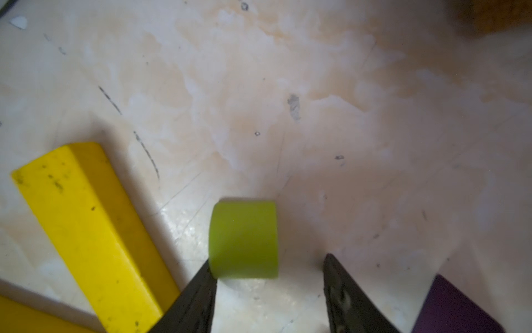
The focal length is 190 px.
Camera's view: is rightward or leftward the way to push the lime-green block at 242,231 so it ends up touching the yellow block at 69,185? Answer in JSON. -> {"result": "leftward"}
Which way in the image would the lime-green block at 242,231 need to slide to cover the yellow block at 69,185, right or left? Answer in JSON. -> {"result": "left"}
